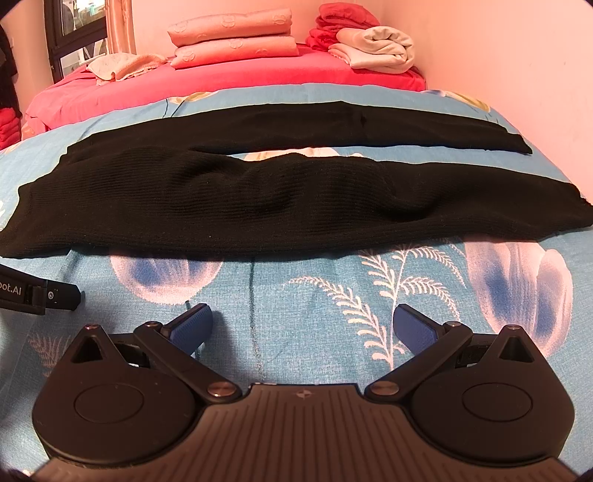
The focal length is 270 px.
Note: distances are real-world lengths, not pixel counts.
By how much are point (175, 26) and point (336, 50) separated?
679 millimetres

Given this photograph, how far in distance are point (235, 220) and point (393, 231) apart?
0.111m

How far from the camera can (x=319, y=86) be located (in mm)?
475

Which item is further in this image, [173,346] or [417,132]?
[417,132]

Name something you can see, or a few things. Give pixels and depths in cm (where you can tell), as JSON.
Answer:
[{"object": "red blanket", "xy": [221, 80], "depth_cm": 82.8}, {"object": "pink wall", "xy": [501, 63], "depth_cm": 46.3}, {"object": "dark window", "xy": [74, 25]}]

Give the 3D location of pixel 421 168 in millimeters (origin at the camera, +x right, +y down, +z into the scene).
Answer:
(103, -60, 212)

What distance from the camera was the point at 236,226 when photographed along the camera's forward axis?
0.190 m

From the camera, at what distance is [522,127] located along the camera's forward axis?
0.450 metres

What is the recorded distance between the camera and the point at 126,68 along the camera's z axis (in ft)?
2.983

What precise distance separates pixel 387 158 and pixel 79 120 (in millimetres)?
1199

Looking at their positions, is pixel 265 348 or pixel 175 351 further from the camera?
pixel 265 348

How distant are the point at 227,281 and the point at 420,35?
4.075 feet

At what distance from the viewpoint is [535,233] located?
0.625ft

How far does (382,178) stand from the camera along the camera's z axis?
0.187 meters

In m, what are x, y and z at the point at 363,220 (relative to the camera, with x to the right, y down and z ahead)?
(0.044, -0.013, 0.187)

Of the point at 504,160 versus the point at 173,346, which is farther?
the point at 504,160

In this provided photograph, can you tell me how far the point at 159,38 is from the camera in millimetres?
1158

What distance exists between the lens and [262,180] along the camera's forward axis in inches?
7.56
